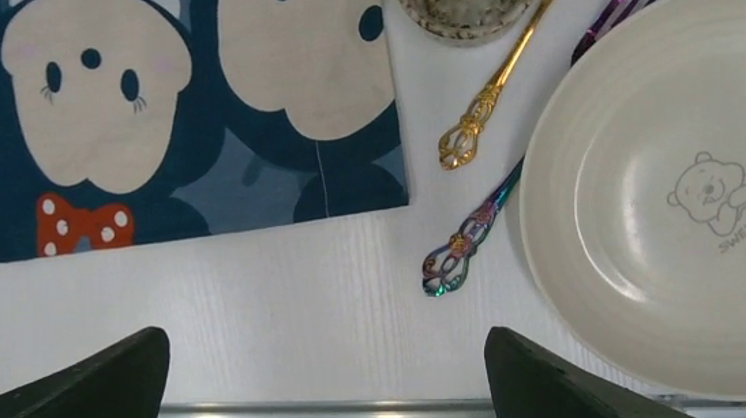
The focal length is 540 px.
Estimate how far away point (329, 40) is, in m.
0.299
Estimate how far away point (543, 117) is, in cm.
25.6
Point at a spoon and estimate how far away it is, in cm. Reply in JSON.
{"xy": [502, 74], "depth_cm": 28.1}
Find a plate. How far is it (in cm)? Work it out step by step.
Pixel: (638, 271)
Edges: (646, 7), (646, 380)
Span in the image = 380 − 7 = 373 px
Actual span ≈ 17.9 cm
Distance from the camera = focal length × actual span ÷ span in the image = 540 × 17.9 ÷ 373 = 25.9 cm
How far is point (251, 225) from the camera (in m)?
0.331
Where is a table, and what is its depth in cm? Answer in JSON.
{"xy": [243, 326], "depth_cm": 34.5}
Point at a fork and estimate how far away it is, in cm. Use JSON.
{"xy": [475, 223], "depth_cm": 29.8}
